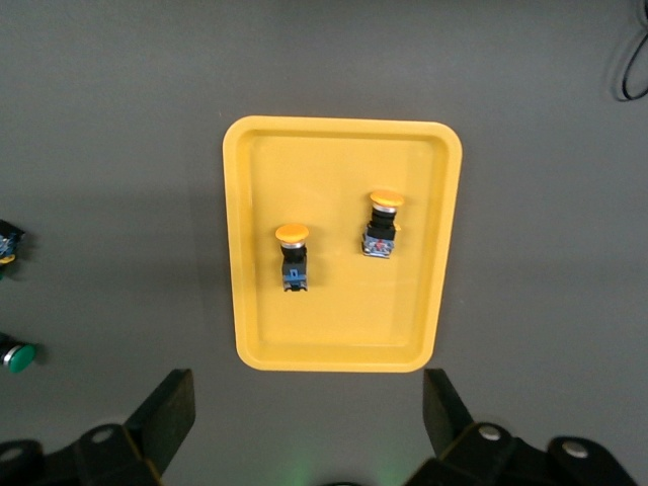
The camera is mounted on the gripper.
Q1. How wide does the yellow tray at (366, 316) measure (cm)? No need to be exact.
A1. about 27cm

